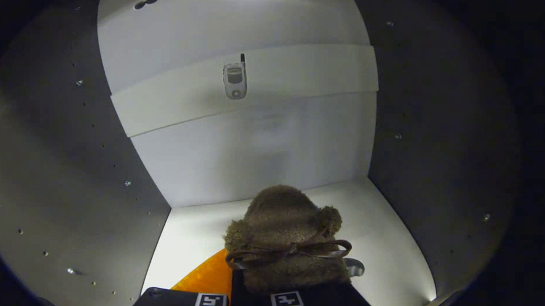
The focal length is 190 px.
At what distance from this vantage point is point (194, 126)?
0.710 ft

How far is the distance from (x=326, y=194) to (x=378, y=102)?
0.552 ft

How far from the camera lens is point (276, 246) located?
0.330 feet

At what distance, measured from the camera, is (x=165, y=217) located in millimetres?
254

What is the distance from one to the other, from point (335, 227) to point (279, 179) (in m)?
0.167

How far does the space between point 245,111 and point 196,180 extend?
0.444 feet

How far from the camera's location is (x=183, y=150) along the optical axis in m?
0.231

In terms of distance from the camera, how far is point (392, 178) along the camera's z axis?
0.221 m

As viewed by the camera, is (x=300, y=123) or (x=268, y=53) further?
(x=300, y=123)

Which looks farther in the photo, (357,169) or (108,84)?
(357,169)

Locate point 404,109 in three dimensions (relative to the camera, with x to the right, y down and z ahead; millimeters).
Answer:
(149, -57, 171)

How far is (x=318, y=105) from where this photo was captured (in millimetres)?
221

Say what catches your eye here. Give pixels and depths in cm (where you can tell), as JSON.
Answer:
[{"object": "fuzzy brown shoe", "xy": [285, 220], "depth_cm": 12.5}, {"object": "thin brown bow", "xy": [291, 250]}, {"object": "white strip", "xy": [314, 77], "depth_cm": 20.3}]

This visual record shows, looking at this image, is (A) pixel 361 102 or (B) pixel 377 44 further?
(A) pixel 361 102

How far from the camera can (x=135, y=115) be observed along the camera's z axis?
7.65 inches

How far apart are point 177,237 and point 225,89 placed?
0.235 m

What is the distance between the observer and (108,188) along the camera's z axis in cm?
15.2

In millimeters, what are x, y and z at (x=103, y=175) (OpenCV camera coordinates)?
(-185, 25, 148)
